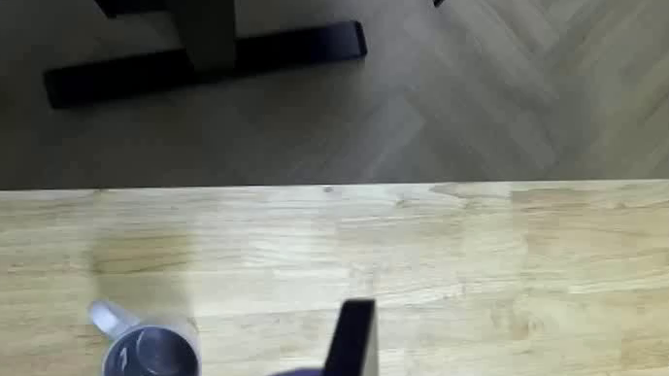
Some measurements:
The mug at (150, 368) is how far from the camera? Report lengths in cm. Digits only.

75.2

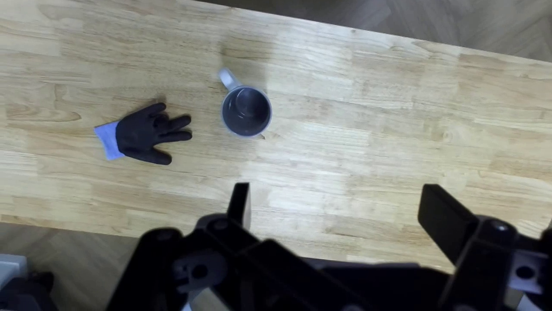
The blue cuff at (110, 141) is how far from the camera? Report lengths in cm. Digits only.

64.0

